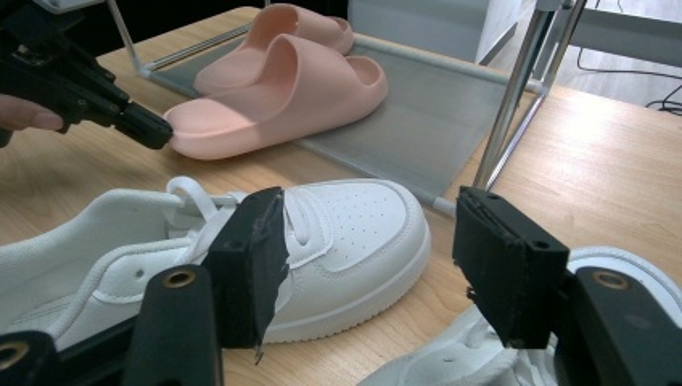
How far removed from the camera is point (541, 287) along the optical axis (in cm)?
7.2

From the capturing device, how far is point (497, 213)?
87mm

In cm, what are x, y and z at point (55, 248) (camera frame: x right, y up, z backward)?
(-15.8, -3.1, -19.2)

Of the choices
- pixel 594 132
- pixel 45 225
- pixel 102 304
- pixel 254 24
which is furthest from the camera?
pixel 254 24

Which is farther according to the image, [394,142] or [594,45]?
[594,45]

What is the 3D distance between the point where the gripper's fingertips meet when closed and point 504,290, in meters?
0.05

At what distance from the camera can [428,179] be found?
32.5cm

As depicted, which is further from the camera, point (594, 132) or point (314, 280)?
point (594, 132)

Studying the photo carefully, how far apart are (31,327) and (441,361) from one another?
0.24 m

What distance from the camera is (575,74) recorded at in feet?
5.96

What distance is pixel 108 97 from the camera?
285 mm

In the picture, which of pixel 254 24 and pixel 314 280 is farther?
pixel 254 24

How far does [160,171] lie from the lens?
0.34 metres

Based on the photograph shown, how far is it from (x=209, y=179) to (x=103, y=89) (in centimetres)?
11.1

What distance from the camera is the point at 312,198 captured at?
0.22 m

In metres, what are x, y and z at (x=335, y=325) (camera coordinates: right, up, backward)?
(-0.003, -0.083, -0.216)

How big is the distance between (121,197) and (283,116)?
191 millimetres

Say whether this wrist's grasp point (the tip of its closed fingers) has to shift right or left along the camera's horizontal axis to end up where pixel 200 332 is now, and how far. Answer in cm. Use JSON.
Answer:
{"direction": "left", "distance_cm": 3.0}

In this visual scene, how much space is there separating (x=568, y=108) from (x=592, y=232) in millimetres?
196

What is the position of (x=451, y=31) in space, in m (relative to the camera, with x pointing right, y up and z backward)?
(0.537, 0.780, -1.684)

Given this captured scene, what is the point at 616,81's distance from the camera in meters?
1.77

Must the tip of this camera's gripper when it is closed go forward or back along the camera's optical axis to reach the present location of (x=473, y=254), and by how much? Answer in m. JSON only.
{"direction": "back", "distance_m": 0.020}

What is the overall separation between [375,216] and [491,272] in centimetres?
13.7

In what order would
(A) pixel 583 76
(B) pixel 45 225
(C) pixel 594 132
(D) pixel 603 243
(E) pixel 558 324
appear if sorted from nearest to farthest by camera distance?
(E) pixel 558 324 < (D) pixel 603 243 < (B) pixel 45 225 < (C) pixel 594 132 < (A) pixel 583 76

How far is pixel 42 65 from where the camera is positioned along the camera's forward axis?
24.7 cm

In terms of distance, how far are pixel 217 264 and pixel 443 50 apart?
192.1 centimetres

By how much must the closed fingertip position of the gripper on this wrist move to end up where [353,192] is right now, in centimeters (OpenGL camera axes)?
(0.0, 0.7, -12.4)
